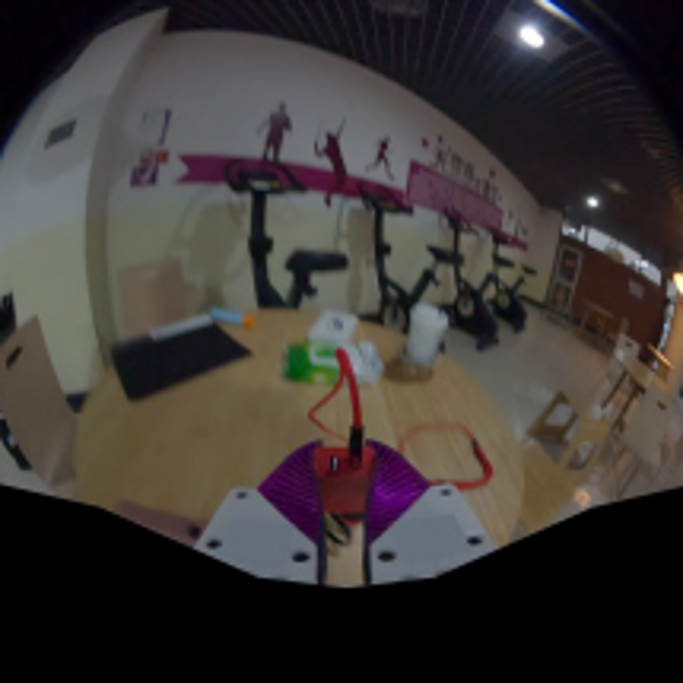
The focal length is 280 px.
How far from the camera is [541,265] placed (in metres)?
5.642

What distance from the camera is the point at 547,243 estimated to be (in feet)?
17.509

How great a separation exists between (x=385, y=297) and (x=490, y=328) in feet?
4.779

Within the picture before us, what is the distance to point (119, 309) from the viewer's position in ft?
5.092

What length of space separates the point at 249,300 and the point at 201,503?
2.071 metres

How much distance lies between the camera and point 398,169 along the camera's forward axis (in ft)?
7.837

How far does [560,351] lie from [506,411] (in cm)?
254.7

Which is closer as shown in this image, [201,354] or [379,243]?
[201,354]

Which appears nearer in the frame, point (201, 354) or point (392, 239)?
point (201, 354)

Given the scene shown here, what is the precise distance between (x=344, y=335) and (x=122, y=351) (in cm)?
59.0

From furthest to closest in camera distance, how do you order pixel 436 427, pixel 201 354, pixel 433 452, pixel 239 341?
1. pixel 239 341
2. pixel 201 354
3. pixel 436 427
4. pixel 433 452

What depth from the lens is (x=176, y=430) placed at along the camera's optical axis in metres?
0.381

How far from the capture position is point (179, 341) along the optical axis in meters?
0.614

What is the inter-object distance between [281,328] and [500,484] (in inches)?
26.42

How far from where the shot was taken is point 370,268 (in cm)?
274.7

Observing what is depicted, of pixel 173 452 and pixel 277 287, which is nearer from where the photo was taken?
pixel 173 452

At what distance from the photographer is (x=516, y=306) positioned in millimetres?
3698

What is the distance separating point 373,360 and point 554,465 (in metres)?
0.925

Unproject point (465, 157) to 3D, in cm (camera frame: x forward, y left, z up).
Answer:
(282.8, -165.1, 246.2)

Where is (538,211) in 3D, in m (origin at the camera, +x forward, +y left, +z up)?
(5.017, -4.909, 3.231)

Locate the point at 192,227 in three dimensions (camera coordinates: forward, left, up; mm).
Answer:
(1640, 1063, 803)

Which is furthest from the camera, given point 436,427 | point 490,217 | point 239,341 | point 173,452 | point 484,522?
point 490,217

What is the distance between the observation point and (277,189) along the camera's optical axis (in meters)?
1.411
